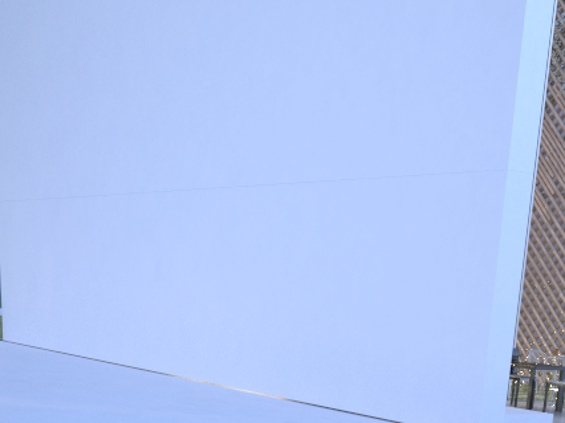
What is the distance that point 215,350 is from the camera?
28.7 ft

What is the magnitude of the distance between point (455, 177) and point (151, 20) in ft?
12.8

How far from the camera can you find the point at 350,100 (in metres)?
7.55

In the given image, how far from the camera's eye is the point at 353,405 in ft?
23.7

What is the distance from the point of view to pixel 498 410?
632 cm

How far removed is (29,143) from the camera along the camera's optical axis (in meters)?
11.9

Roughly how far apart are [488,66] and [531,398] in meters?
2.51

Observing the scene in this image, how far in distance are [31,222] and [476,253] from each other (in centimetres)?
652

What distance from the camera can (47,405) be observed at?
263 inches

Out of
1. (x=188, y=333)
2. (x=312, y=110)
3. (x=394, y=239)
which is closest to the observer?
(x=394, y=239)

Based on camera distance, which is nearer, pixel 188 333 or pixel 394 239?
pixel 394 239

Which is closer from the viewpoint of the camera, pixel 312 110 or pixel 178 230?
pixel 312 110

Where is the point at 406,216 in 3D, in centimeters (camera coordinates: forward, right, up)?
(698, 73, -3)

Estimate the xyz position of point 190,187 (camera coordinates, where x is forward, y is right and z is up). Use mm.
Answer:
(9199, -698, 155)

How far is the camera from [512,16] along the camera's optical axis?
6437mm

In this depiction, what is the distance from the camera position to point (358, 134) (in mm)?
7450

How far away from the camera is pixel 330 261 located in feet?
24.9

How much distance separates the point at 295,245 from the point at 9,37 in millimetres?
5454

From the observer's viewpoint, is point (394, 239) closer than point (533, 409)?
Yes

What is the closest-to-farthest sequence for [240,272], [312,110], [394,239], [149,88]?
[394,239], [312,110], [240,272], [149,88]

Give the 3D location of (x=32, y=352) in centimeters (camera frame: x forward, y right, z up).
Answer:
(1116, -244, -127)

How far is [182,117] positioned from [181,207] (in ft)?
2.04

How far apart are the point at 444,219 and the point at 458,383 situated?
35.6 inches
